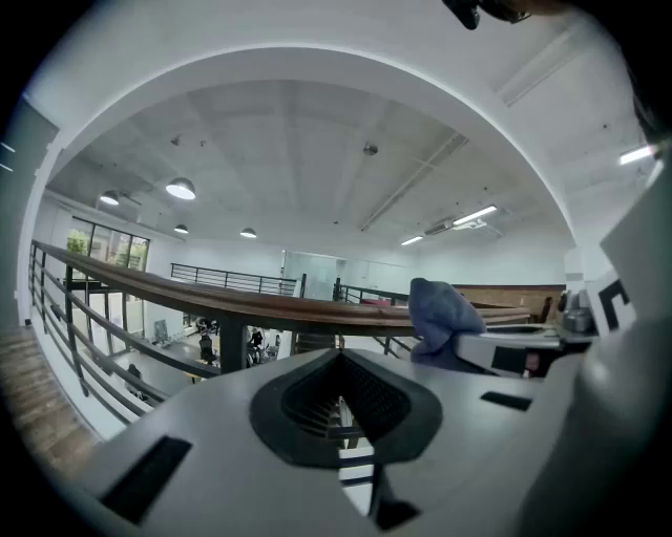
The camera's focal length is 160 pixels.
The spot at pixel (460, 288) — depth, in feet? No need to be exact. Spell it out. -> Fifteen feet.
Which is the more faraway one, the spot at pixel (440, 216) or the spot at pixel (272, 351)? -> The spot at pixel (272, 351).
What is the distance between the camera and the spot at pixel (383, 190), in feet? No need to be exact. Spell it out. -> Thirteen feet.
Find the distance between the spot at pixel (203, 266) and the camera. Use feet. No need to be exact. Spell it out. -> Nineteen feet.
